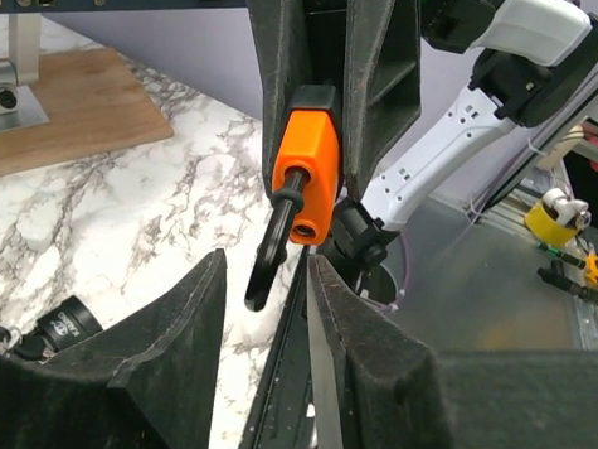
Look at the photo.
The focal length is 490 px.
- How much more remote from the camera is the spot at pixel [412, 250] than the spot at pixel [285, 30]?
- Approximately 0.647 m
- Pick the nearer of the spot at pixel [530, 444] and the spot at pixel [593, 192].
- The spot at pixel [530, 444]
- For this image, determine the depth of the spot at pixel [72, 169].
- Approximately 0.680 m
- Roughly how far is the spot at pixel [593, 192] from the spot at pixel [530, 444] in the actual scene?
- Approximately 1.731 m
